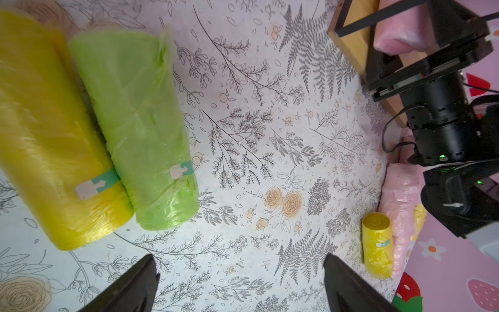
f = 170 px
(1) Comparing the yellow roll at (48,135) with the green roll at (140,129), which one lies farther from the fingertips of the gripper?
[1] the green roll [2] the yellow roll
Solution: [2] the yellow roll
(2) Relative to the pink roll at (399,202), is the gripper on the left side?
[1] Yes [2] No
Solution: [1] Yes
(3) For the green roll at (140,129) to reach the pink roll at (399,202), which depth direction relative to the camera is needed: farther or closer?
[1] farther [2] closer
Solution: [1] farther
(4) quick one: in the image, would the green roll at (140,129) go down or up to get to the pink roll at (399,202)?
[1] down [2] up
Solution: [1] down
